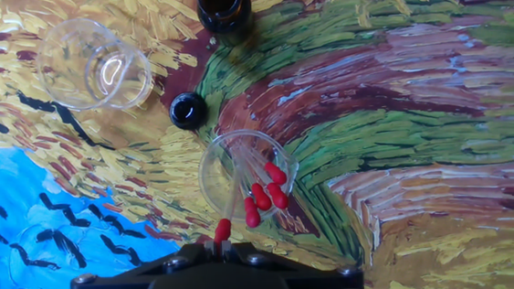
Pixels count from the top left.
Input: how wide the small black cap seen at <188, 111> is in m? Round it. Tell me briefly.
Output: My estimate is 0.04m.
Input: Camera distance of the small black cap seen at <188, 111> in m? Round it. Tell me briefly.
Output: Roughly 0.47m.
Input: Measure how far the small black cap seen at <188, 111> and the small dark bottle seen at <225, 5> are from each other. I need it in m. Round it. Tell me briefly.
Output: My estimate is 0.13m.
